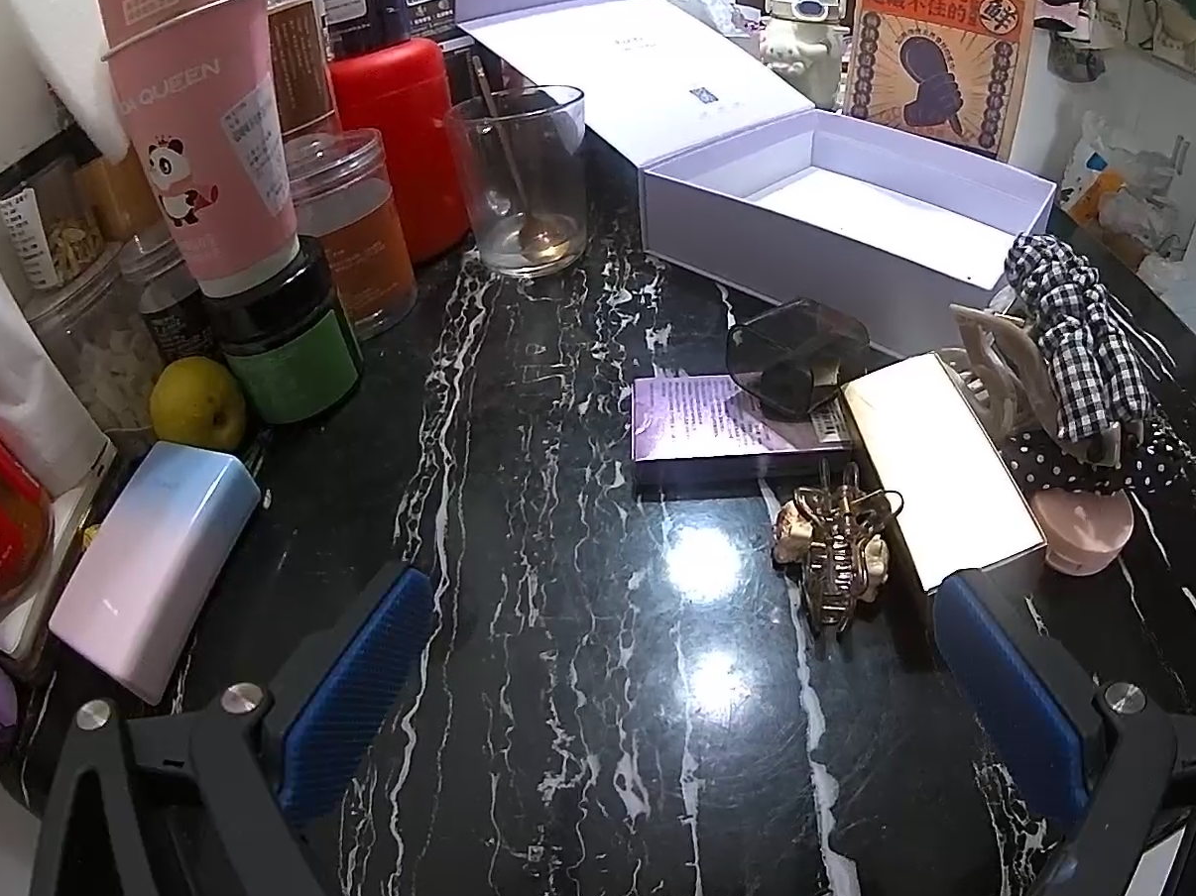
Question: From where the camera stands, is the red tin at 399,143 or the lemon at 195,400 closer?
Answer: I'd say the lemon.

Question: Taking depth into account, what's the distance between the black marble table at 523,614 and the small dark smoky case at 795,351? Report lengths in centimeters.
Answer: They're about 14.2 centimeters apart.

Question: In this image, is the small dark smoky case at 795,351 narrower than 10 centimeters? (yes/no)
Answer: yes

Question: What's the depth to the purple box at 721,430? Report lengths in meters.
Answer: About 0.249 meters from the camera.

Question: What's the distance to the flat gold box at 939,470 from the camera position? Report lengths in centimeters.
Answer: That's 19.7 centimeters.

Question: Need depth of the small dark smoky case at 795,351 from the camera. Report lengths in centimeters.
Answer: About 23.4 centimeters.

